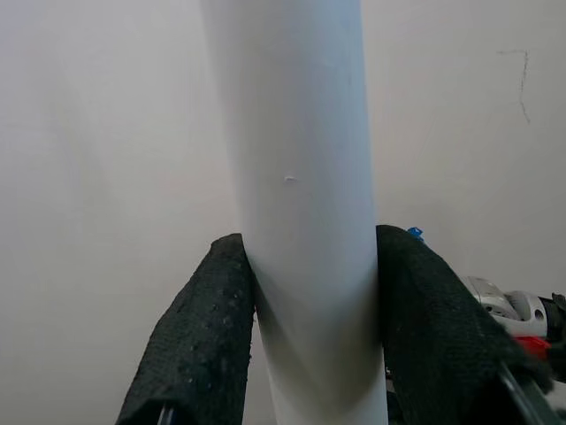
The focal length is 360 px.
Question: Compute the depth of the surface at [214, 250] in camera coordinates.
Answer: 0.084 metres.

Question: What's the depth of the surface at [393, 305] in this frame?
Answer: 0.077 metres.

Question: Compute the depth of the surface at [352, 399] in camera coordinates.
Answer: 0.085 metres.

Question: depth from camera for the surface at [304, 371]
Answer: 0.083 metres.

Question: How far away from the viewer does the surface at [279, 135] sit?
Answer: 0.065 metres.

